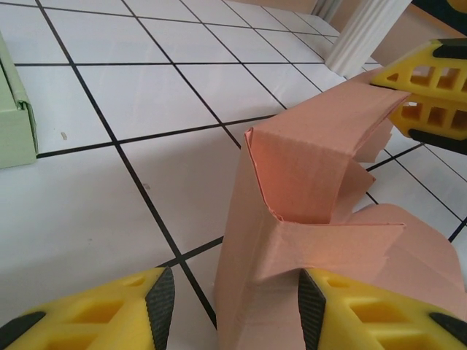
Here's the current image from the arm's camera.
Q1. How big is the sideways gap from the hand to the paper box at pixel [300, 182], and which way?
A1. Right 22 millimetres.

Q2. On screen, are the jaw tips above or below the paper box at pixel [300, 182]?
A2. Below.

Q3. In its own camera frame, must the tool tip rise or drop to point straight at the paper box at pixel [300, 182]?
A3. Up.

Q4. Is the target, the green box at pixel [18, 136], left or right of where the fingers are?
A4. Left.

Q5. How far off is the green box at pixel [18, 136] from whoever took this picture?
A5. 158 millimetres.

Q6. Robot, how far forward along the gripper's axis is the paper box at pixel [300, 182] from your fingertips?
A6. 18 millimetres.

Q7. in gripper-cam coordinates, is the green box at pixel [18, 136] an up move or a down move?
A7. Up.

